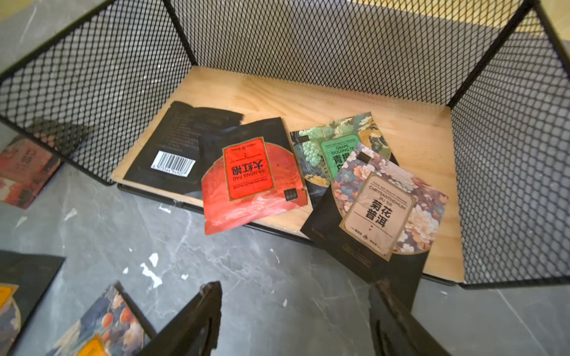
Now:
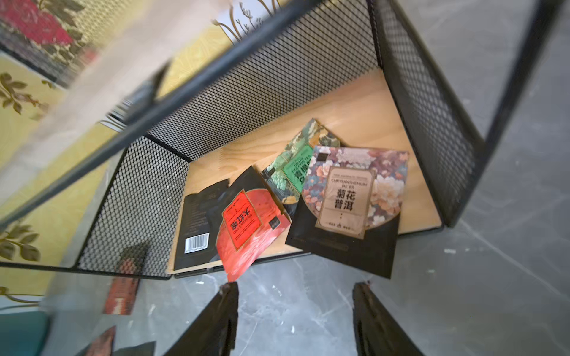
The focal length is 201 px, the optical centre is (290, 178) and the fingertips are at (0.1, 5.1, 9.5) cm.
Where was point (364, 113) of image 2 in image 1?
[421, 140]
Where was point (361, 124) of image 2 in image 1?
[414, 148]
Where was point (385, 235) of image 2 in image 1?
[411, 268]
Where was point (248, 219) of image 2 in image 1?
[258, 174]
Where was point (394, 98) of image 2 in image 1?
[455, 144]
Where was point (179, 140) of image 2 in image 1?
[195, 32]
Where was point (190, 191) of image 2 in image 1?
[182, 99]
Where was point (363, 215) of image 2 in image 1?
[394, 237]
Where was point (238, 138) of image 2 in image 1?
[268, 77]
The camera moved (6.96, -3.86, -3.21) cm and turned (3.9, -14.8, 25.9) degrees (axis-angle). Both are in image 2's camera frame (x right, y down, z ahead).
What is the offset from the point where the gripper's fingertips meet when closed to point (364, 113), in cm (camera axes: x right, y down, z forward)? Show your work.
Match in image 1: (421, 140)
Lens distortion: small
Without the rotation = (421, 140) rotated by (-3.9, 14.8, -25.9) degrees = (469, 70)
Parallax in x = 469 - 364 = 105 px
Pixels from centre = 469 - 290 = 179 px
Depth = (focal length * move right - pixels from centre * move ahead) / parallax = (201 * 6.96 - 179 * (-3.21)) / 105 = (1398.96 - (-574.59)) / 105 = 1973.55 / 105 = 18.8 cm
Right of the camera ~ 7.0 cm
Down from the camera ~ -5.8 cm
Offset = (right, down, depth) - fingertips = (7.0, -5.8, 18.8) - (0.1, 5.1, 9.5) = (6.9, -10.9, 9.3) cm
Between the fingers? no
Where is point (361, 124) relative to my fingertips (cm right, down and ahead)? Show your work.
Match in image 1: (414, 148)
Lens distortion: small
Without the rotation = (414, 148) rotated by (-3.9, 14.8, -25.9) degrees = (465, 83)
Parallax in x = 465 - 361 = 104 px
Pixels from centre = 465 - 290 = 175 px
Depth = (focal length * move right - pixels from centre * move ahead) / parallax = (201 * 6.96 - 175 * (-3.21)) / 104 = (1398.96 - (-561.75)) / 104 = 1960.71 / 104 = 18.9 cm
Right of the camera ~ 6.6 cm
Down from the camera ~ -4.8 cm
Offset = (right, down, depth) - fingertips = (6.6, -4.8, 18.9) - (0.1, 5.1, 9.5) = (6.5, -9.9, 9.4) cm
Between the fingers? no
